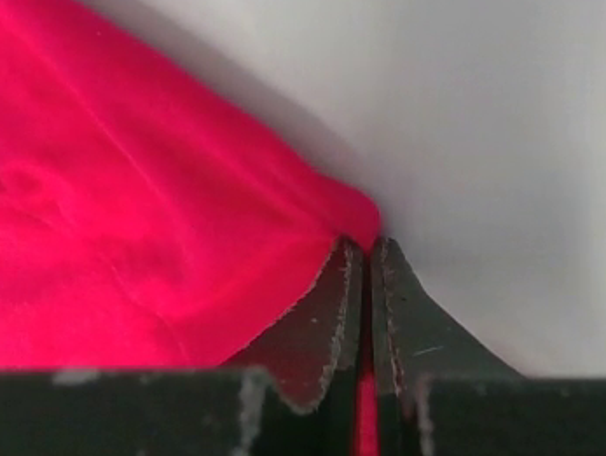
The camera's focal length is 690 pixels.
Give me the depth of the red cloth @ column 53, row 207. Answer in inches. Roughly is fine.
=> approx. 7 inches
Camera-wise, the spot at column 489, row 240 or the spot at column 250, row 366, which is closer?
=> the spot at column 250, row 366
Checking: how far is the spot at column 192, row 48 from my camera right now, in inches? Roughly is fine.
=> approx. 6 inches
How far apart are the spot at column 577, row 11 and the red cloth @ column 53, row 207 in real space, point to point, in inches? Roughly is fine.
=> approx. 5 inches
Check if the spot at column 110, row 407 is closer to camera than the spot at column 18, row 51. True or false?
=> true
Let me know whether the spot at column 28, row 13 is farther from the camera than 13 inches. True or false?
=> false
